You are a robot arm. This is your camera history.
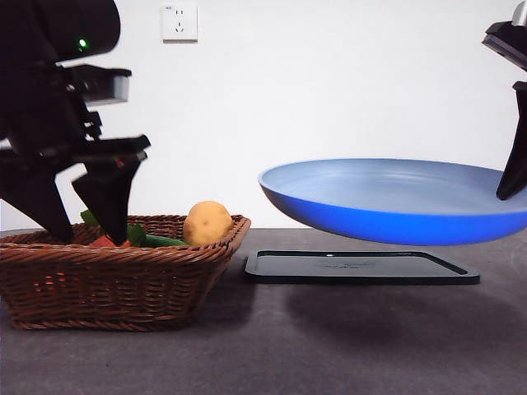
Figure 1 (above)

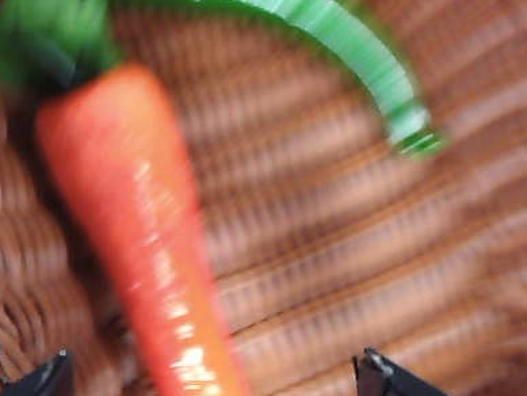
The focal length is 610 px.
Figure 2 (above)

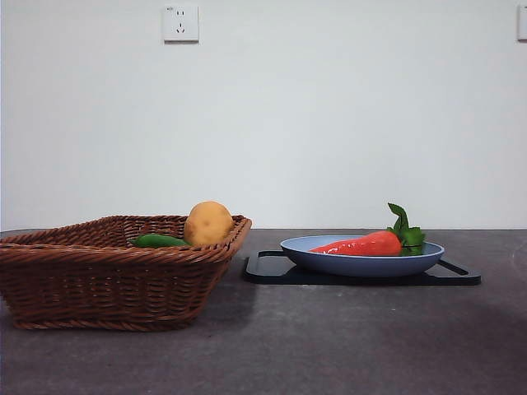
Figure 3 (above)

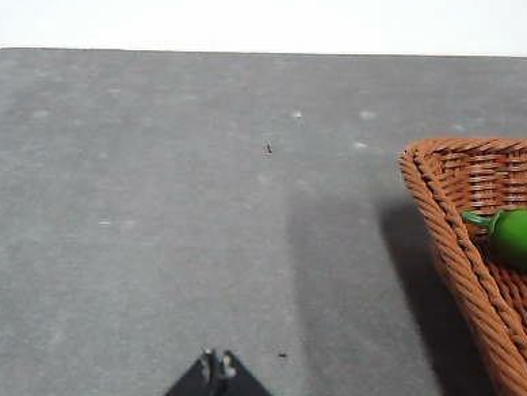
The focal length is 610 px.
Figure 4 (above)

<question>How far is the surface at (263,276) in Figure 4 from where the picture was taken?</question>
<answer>354 mm</answer>
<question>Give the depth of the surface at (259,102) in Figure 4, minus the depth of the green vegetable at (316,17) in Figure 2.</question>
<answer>382 mm</answer>
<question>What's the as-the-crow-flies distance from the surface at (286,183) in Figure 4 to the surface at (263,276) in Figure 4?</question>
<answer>119 mm</answer>
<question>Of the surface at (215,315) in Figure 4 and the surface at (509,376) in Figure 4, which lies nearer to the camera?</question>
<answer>the surface at (509,376) in Figure 4</answer>
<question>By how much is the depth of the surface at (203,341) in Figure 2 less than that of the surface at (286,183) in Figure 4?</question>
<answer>277 mm</answer>
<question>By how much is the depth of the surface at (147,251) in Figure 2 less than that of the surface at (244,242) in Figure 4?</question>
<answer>205 mm</answer>
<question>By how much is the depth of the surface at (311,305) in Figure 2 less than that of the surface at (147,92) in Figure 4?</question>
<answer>397 mm</answer>
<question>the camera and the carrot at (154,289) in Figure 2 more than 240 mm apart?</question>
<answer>no</answer>
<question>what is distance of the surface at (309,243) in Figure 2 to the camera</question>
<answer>227 mm</answer>
